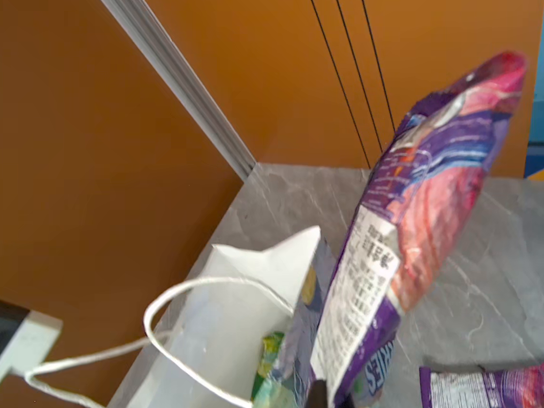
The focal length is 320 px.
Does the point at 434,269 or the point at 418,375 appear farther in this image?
the point at 418,375

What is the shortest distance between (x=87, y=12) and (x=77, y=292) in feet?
1.44

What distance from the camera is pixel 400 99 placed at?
487 millimetres

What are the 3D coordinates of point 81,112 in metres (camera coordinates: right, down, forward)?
(-0.307, -0.141, 0.605)

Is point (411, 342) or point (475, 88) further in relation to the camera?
point (411, 342)

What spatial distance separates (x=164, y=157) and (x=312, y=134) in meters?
0.31

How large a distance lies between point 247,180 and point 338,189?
0.862 feet

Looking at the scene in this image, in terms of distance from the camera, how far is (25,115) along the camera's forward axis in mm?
554

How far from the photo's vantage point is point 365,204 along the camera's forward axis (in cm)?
8.8

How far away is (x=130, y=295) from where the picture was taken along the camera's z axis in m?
0.69

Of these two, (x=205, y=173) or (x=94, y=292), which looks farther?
(x=205, y=173)

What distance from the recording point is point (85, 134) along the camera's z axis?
0.61 m

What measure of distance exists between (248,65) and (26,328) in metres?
0.50

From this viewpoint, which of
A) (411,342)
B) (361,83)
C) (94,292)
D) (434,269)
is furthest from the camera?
(94,292)

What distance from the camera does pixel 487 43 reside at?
1.185 feet

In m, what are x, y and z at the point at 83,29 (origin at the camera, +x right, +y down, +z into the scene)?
(-0.298, -0.264, 0.594)

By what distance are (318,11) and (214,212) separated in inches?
19.54

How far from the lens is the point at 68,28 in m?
0.58

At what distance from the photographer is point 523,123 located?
40.6 centimetres

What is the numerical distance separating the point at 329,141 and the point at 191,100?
12.02 inches

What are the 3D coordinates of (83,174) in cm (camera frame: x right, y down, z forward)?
(-31.1, -4.6, 61.5)

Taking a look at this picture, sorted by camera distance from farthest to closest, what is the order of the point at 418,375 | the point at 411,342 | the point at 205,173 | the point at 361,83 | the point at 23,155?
the point at 205,173, the point at 23,155, the point at 361,83, the point at 411,342, the point at 418,375

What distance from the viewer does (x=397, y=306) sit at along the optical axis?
69 mm
